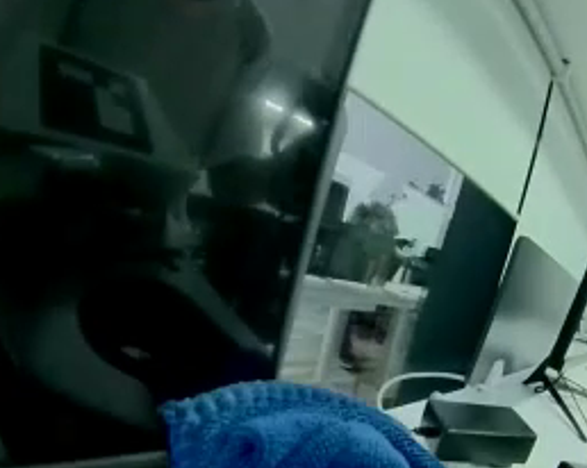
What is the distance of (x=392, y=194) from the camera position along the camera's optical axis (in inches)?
27.06

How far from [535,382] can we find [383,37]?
0.737m

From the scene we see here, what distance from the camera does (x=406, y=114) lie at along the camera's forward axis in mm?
665

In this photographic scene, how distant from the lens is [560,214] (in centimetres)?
130.8

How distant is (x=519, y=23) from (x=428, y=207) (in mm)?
692

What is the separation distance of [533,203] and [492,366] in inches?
36.42

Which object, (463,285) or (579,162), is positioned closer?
(463,285)

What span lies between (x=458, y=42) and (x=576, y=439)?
846mm

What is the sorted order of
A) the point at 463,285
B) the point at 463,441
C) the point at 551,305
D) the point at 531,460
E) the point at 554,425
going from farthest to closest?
the point at 463,285
the point at 551,305
the point at 554,425
the point at 531,460
the point at 463,441

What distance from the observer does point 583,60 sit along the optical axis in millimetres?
934

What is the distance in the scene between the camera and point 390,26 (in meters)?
0.607

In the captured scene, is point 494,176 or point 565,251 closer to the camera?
point 494,176

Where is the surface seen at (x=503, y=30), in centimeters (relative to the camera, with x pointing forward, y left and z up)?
(81.6, -54.1, 59.9)

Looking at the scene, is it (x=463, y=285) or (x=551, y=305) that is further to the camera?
(x=463, y=285)

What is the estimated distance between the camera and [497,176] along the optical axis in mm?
912

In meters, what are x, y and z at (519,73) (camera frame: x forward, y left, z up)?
(0.901, -0.651, 0.527)

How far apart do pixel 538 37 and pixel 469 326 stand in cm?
98.4

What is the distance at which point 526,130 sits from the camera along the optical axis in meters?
0.977

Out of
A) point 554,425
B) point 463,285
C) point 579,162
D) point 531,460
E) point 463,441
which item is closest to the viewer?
point 463,441

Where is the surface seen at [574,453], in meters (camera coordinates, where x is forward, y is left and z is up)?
(0.294, -0.366, -0.278)

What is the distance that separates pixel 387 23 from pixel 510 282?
1.682 ft

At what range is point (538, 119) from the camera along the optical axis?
3.341 ft

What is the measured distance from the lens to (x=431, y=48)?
67.5cm
